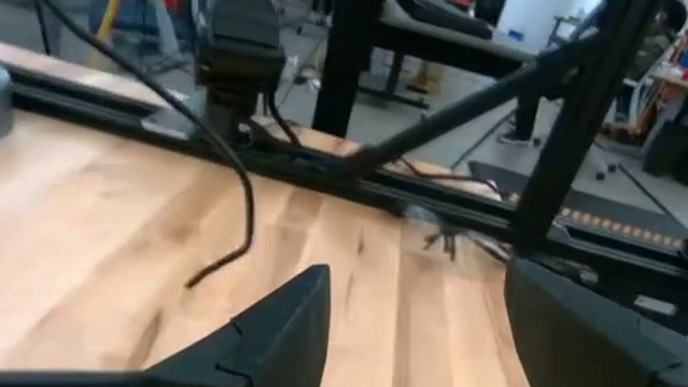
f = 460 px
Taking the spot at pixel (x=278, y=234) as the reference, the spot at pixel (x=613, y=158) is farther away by three hundred twenty-two centimetres.
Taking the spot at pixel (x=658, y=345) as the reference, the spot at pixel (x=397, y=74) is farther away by three hundred fifty-three centimetres.
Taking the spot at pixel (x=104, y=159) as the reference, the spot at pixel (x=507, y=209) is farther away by eight centimetres.
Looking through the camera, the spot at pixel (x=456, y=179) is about sixty-four centimetres away.
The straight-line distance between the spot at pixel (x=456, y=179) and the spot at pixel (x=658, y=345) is fifty-nine centimetres.
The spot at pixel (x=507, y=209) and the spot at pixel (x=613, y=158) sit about three hundred seventy-one centimetres from each other.
